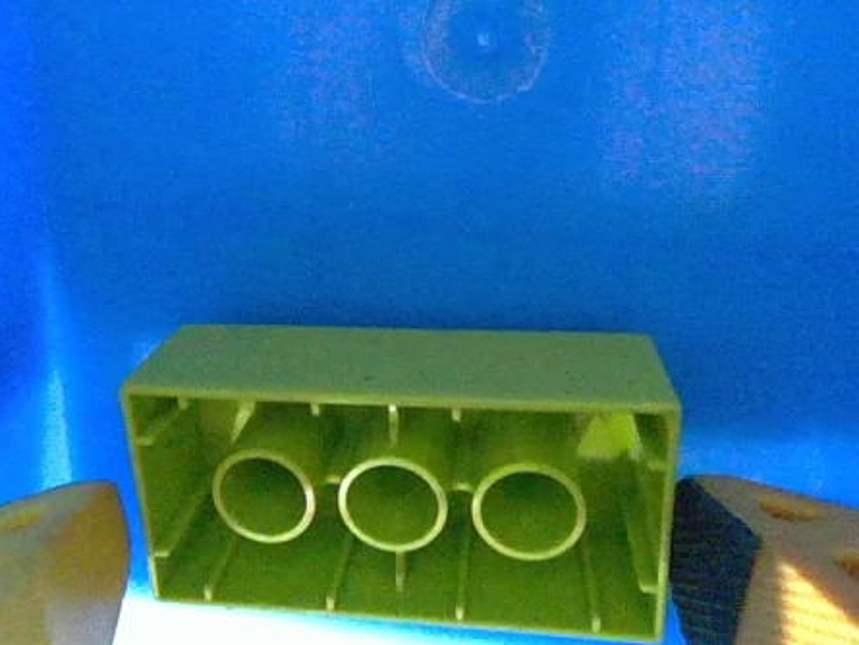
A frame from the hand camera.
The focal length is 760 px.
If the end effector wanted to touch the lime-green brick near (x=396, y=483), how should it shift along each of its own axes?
left 0.0 in / up 0.0 in / forward 0.2 in
